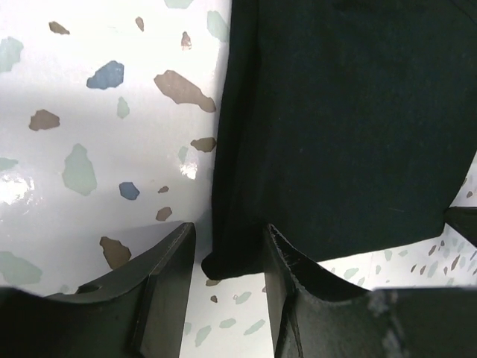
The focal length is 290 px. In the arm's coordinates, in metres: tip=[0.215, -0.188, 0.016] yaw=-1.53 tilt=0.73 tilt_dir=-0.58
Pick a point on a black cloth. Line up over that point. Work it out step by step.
Black cloth: at (346, 138)
Where the gripper would land: (224, 226)
Error right in the image: about 0.087 m
Error up in the image: about 0.041 m
Image right, in the arm's axes = (cos(yaw), sin(yaw)) = (cos(-1.53), sin(-1.53)) = (0.041, -0.999)
Image up, in the arm's axes = (-sin(yaw), cos(yaw)) = (0.999, 0.041)
Move = error right * image right + error up * image up = 0.087 * (0.041, -0.999) + 0.041 * (0.999, 0.041) = (0.045, -0.085) m
Goal = tip + move = (0.215, -0.188) + (0.045, -0.085) = (0.260, -0.273) m
Distance to move = sqrt(0.045^2 + (-0.085)^2) = 0.096 m
Already lined up (within 0.02 m)? 0.096 >= 0.02, so no
